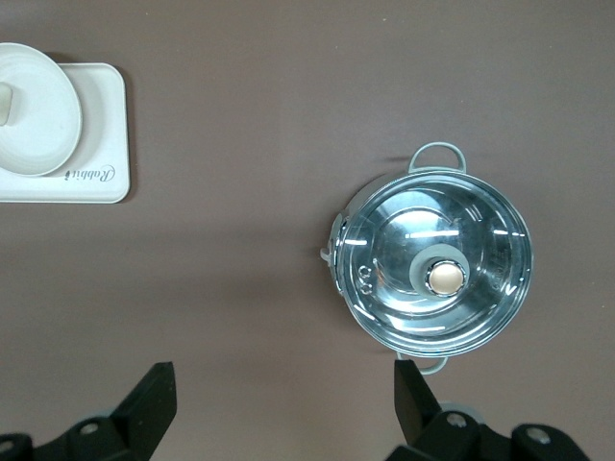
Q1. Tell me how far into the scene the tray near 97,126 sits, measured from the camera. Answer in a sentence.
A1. It's 59.9 cm away.

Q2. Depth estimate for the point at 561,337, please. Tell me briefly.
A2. Around 59.9 cm.

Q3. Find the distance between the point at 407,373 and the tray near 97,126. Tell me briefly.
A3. Roughly 64.1 cm in a straight line.

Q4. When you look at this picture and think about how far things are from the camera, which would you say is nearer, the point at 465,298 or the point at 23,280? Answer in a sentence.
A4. The point at 465,298 is nearer.

